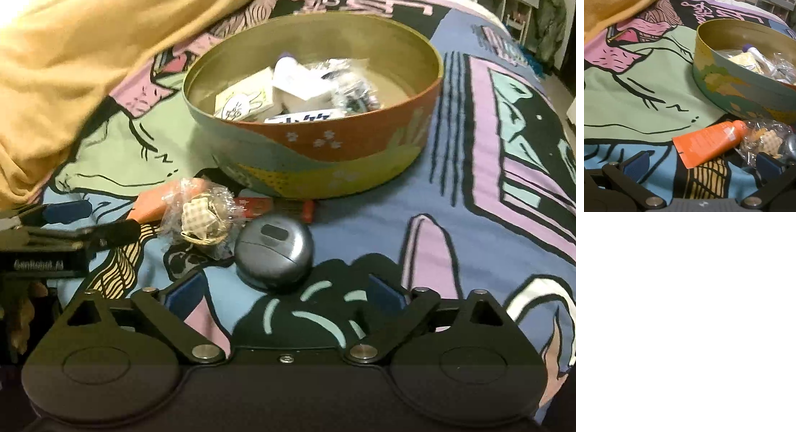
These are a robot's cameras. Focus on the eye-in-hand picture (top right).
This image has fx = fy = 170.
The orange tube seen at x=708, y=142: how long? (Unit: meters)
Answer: 0.089 m
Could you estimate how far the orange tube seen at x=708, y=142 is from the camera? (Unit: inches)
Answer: 8.0 in
